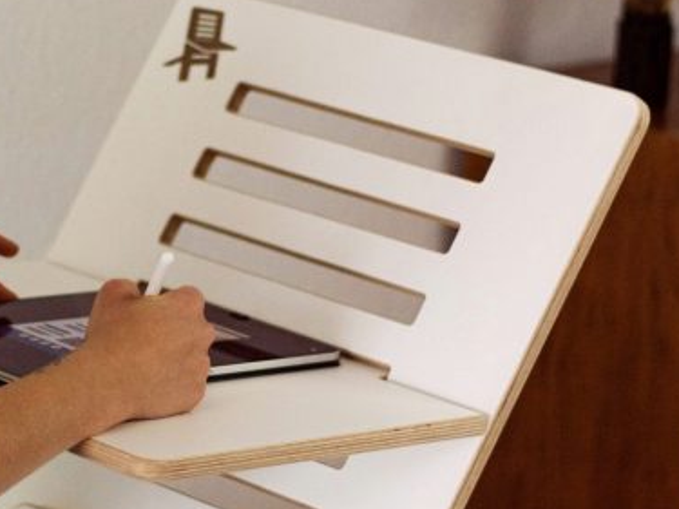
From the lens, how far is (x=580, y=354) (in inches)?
109

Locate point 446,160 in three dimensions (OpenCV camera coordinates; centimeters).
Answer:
(16, -14, 302)

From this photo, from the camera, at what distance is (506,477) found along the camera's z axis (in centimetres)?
280

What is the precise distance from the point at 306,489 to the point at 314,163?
0.99 feet

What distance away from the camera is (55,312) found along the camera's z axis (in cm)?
165

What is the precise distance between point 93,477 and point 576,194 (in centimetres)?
55

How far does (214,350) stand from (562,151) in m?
0.32

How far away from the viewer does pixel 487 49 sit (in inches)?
120

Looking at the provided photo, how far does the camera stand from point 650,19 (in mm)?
2824

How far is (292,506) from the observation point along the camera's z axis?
1.72m

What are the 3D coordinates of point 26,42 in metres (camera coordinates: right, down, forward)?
(-0.40, -0.27, 2.51)

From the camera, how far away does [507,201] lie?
160cm

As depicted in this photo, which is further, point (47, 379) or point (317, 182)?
point (317, 182)

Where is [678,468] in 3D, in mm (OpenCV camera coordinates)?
(458, 289, 2712)

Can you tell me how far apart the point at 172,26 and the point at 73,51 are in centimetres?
68

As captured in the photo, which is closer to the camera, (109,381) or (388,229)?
(109,381)

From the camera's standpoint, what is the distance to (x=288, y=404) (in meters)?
1.49

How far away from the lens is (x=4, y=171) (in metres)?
2.54

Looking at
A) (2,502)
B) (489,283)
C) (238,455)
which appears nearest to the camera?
(238,455)

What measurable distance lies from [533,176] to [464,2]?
1442 millimetres

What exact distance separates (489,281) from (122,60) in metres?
1.15

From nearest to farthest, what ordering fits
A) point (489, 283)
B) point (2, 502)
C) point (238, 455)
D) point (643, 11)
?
point (238, 455) → point (489, 283) → point (2, 502) → point (643, 11)
